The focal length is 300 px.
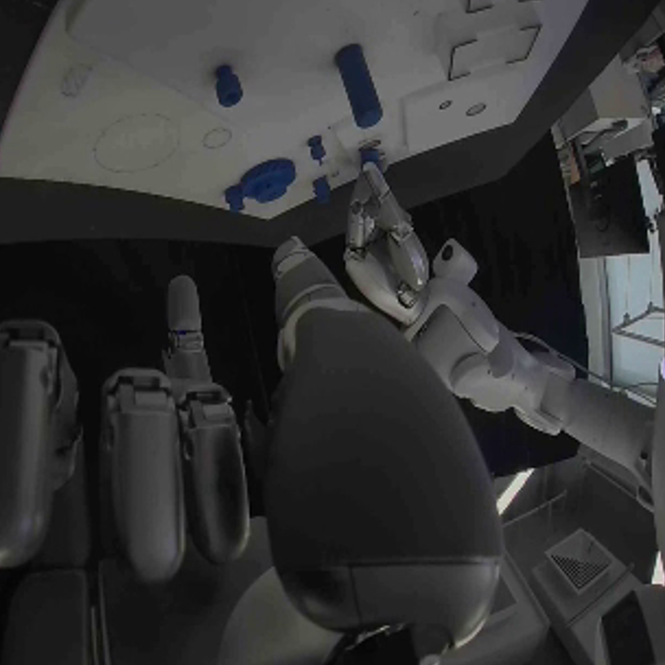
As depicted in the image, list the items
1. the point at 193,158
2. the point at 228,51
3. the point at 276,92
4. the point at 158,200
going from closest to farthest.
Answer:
the point at 228,51 → the point at 276,92 → the point at 193,158 → the point at 158,200

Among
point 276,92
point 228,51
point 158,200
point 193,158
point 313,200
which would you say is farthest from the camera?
point 313,200

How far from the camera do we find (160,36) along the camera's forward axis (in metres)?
0.09

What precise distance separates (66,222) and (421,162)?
1.540 ft

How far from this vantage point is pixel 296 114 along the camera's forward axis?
18.7 centimetres

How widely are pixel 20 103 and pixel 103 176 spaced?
98 millimetres

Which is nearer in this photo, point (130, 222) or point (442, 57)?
point (442, 57)

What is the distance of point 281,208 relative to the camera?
1.434 feet

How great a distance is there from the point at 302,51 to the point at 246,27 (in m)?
0.04

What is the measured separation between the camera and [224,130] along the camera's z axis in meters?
0.19

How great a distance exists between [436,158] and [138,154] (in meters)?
0.41

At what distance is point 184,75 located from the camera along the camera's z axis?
0.11 m

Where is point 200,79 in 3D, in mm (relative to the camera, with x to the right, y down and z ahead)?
(-60, -107, 120)

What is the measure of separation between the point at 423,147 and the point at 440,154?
74 mm

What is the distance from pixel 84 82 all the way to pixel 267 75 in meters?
0.10

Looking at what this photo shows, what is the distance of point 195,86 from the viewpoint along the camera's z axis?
0.12 m

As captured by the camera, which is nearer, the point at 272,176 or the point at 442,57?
the point at 442,57

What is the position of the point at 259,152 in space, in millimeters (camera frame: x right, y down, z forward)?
(-61, -134, 248)

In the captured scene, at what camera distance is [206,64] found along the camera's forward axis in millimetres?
113

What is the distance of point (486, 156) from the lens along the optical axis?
1.553ft

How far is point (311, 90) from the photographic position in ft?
0.55

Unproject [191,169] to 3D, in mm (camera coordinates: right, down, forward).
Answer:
(-117, -118, 223)

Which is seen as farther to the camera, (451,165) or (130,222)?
(451,165)
